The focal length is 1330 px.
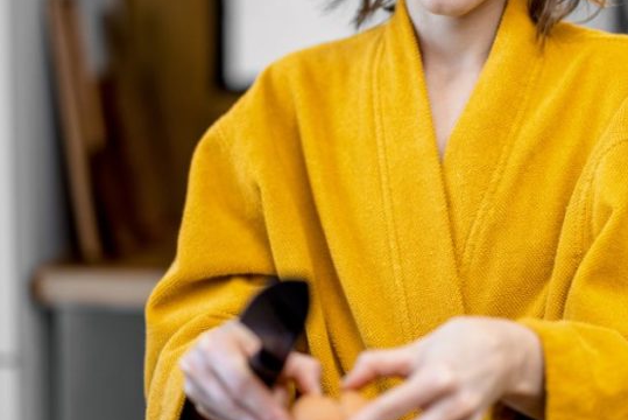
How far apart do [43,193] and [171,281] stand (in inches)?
44.3

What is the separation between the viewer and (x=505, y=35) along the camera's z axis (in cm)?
126

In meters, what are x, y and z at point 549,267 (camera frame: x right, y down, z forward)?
(0.22, 0.05, 1.21)

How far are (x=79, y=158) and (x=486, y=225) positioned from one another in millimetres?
1319

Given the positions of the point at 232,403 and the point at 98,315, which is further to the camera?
the point at 98,315

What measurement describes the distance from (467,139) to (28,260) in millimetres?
1256

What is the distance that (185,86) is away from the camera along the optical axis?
286 centimetres

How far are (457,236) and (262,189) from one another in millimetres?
193

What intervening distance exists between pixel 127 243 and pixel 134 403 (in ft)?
0.99

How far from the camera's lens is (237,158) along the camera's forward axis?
4.30ft

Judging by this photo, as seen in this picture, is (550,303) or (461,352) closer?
(461,352)

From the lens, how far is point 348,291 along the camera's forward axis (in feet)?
4.12

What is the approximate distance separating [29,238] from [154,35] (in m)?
0.68

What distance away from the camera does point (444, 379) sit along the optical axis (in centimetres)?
90

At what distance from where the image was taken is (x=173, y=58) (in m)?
2.85

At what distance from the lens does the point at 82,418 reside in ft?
7.77

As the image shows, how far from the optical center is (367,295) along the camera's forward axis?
1258 mm

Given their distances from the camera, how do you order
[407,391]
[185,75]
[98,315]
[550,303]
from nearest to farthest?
[407,391] → [550,303] → [98,315] → [185,75]

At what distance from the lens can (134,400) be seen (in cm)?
239

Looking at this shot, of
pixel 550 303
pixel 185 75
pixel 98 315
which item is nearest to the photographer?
pixel 550 303

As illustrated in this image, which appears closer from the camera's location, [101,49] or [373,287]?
[373,287]

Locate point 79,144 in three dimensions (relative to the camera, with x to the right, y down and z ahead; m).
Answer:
(-0.42, -0.12, 2.40)

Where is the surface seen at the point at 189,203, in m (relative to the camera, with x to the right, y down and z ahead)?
(-0.12, -0.01, 1.32)
